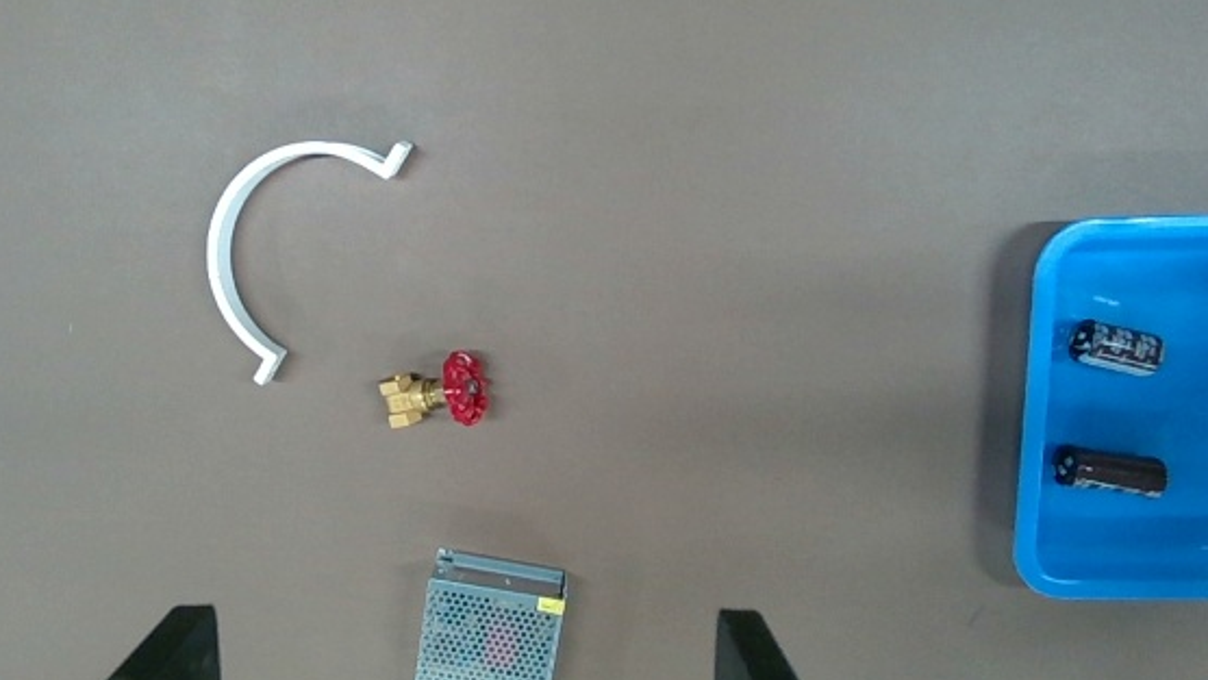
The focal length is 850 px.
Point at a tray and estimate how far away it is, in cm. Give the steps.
Position in the image: (1046, 559)
Endpoints: (1110, 218), (1110, 598)
Apparent span = 598 - 218 = 380 px
Physical span: about 26.5 cm
Depth = focal length * physical span / apparent span = 850 * 26.5 / 380 = 59.3 cm
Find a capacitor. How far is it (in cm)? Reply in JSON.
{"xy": [1104, 472], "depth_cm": 56.9}
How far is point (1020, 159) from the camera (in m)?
0.568
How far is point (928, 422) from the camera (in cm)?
60.0
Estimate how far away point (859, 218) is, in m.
0.580
